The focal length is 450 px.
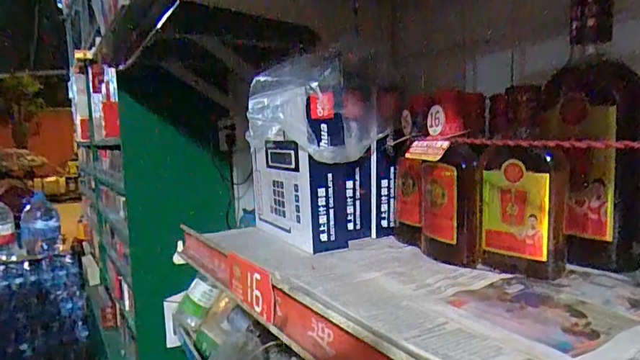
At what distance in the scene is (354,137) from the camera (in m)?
0.481

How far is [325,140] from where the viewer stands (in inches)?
18.30

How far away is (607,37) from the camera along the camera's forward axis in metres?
0.406

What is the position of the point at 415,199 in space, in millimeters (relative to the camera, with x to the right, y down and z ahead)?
(101, 20, 480)

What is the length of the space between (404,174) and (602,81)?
8.07 inches

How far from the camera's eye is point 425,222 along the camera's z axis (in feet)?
1.480

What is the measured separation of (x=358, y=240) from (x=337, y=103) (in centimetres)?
15.5

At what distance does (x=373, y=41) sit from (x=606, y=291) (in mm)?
319

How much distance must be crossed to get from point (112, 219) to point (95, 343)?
3.834 ft

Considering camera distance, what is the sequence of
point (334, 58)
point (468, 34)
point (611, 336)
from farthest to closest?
point (468, 34) → point (334, 58) → point (611, 336)

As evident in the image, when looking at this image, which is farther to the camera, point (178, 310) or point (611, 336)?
point (178, 310)

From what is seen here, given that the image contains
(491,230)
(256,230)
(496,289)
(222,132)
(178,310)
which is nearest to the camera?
(496,289)

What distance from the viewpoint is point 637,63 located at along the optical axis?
1.317 ft

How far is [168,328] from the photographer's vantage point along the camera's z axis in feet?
3.567

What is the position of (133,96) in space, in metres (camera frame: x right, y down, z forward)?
(-0.494, -0.223, 1.202)

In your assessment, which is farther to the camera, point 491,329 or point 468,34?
point 468,34

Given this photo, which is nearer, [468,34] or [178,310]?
[468,34]

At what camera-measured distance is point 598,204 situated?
15.39 inches

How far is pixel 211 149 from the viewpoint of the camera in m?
1.247

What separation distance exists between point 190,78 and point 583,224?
850 mm

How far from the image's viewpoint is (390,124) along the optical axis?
1.640 feet

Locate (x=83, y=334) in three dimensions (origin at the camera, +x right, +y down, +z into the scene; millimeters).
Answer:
(-1315, 859, 2521)

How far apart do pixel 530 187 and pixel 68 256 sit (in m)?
2.725
